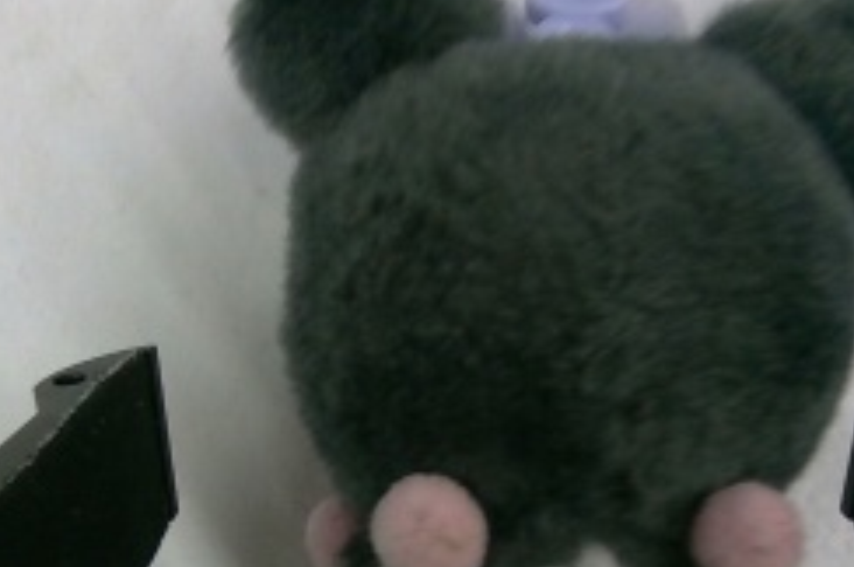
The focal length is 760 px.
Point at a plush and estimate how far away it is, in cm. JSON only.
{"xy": [600, 190], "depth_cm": 6.7}
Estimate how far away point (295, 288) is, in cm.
7.7
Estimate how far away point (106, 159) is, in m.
0.124
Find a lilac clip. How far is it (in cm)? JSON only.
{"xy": [572, 8], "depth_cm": 10.5}
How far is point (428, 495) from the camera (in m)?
0.066
